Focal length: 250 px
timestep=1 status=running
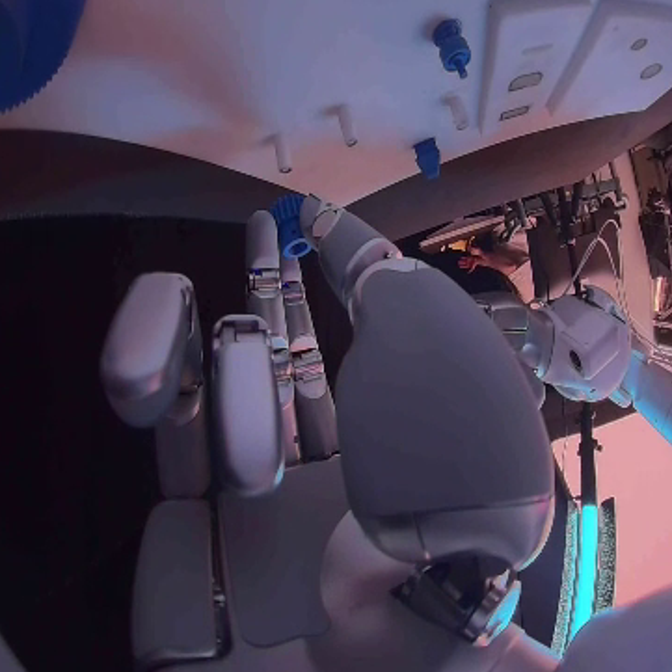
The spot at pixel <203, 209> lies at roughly 7.5 in from the camera.
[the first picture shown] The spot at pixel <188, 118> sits 3.5 in from the camera.
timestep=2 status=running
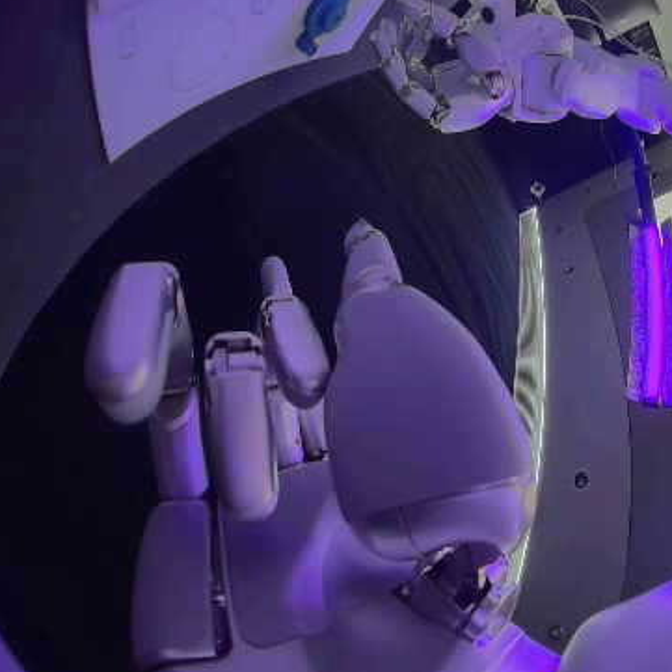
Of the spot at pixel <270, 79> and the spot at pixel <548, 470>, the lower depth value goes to the spot at pixel <270, 79>.
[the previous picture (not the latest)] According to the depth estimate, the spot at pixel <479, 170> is 10.3 in from the camera.
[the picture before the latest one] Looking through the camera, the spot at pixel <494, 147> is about 8.0 in away.
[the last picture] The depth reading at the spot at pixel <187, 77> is 5.6 in.
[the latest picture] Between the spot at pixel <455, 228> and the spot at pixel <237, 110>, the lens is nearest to the spot at pixel <237, 110>.
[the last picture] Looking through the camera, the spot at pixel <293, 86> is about 12.0 in away.
